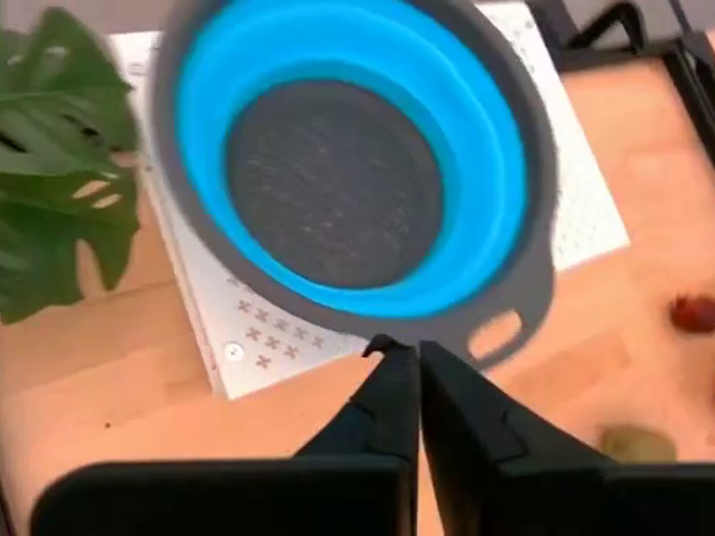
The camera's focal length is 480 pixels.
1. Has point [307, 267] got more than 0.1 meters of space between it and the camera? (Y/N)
Y
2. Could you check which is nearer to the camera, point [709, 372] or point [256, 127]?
point [256, 127]
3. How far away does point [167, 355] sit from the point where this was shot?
0.374 meters
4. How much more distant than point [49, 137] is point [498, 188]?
0.078 meters
